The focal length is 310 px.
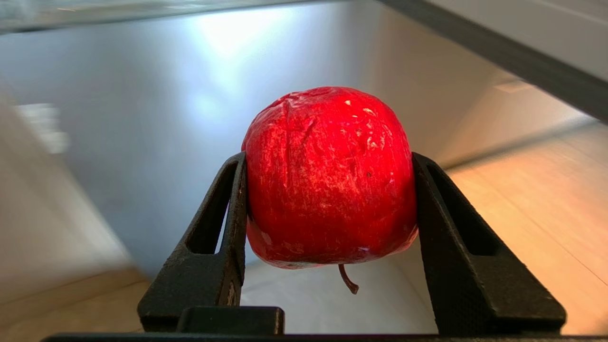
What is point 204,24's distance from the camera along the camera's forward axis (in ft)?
1.592

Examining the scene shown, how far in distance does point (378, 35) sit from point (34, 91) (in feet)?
1.936

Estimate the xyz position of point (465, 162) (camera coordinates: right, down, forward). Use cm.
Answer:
(66.1, -2.3, 126.1)

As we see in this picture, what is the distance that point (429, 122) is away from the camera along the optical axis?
98.3cm

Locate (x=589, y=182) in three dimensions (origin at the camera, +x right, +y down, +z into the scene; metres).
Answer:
(1.187, 0.060, 1.272)

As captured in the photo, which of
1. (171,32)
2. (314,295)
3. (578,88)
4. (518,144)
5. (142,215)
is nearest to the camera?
(578,88)

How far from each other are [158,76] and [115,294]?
771mm

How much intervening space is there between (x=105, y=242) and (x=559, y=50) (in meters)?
0.968

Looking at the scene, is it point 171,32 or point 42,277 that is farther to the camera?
point 42,277

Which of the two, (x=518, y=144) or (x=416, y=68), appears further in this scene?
(x=518, y=144)

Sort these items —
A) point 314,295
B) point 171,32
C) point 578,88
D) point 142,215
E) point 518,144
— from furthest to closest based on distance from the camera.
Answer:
point 518,144, point 314,295, point 142,215, point 171,32, point 578,88

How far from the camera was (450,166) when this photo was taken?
122.0 centimetres

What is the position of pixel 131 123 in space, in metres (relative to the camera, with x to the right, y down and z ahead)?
(-0.300, -0.078, 0.539)

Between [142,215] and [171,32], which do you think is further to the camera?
[142,215]

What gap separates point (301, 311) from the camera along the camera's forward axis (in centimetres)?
91.6

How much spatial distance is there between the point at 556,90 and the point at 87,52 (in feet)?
1.911

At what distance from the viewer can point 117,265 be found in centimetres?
88.1

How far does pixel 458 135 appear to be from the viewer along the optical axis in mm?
1096

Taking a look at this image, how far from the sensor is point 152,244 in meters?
0.757

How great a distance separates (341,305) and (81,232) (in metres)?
0.726

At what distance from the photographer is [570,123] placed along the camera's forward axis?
138.4 centimetres

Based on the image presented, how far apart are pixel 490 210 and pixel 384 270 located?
519 mm

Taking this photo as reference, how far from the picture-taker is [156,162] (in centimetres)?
60.9
